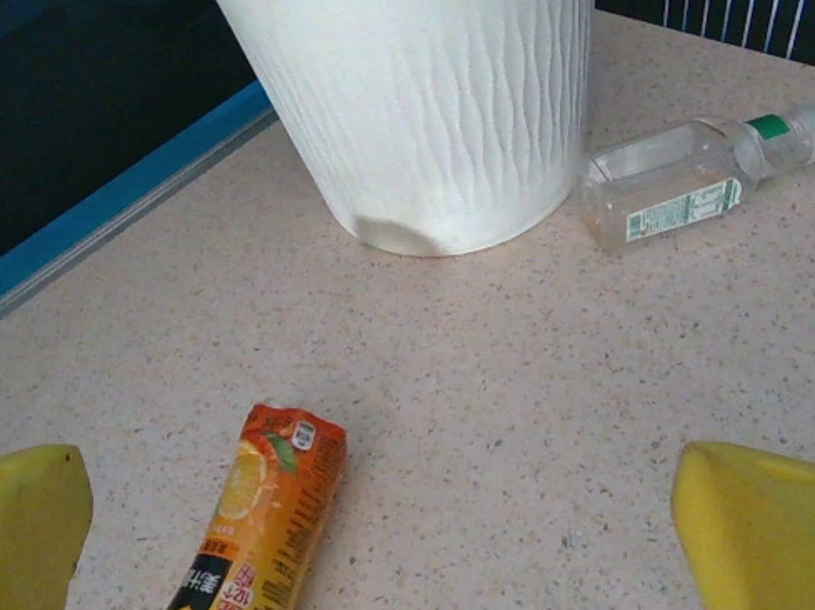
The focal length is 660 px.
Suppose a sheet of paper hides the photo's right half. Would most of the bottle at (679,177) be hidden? yes
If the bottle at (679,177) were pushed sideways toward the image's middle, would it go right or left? left
